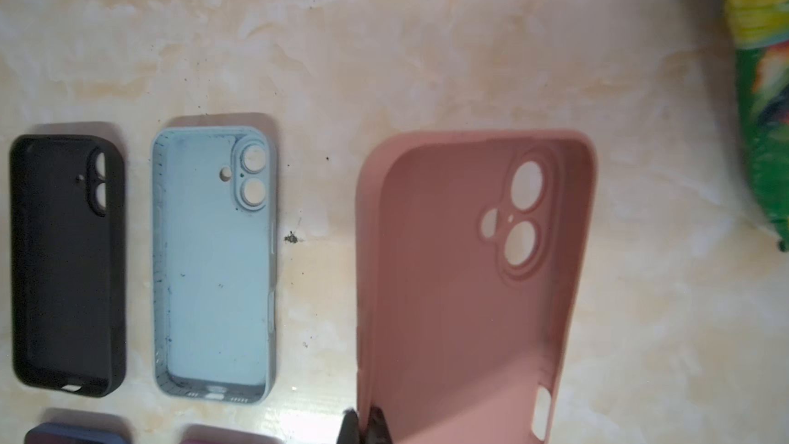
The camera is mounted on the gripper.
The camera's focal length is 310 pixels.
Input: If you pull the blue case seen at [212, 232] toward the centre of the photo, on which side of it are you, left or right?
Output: Right.
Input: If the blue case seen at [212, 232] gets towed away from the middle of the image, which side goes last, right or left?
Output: Right.
